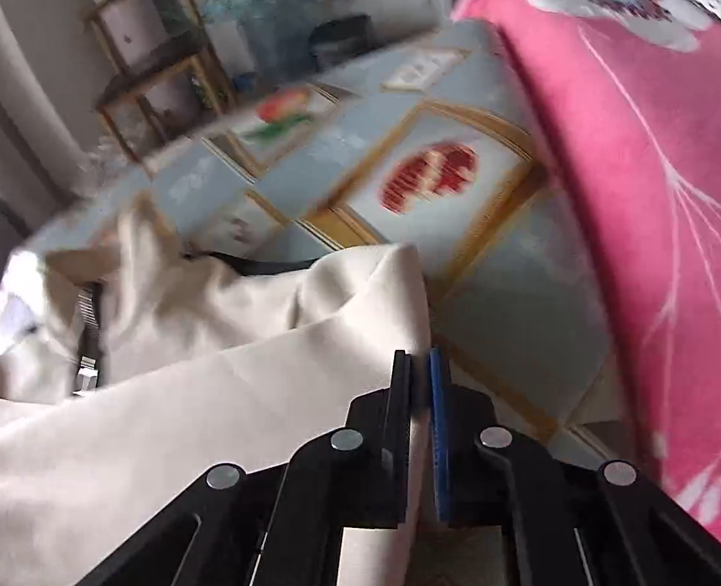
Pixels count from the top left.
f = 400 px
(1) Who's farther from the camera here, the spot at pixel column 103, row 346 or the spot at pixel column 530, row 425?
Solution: Farther: the spot at pixel column 103, row 346
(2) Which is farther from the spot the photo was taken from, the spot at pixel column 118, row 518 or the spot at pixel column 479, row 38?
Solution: The spot at pixel column 479, row 38 is further away.
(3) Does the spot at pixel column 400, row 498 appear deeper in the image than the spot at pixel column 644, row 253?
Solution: no
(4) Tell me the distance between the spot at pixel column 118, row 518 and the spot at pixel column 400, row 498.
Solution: About 17.7 cm.
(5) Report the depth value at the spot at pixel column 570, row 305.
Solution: Approximately 15.4 cm.
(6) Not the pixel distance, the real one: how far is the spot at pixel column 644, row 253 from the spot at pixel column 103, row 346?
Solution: About 33.0 cm apart.
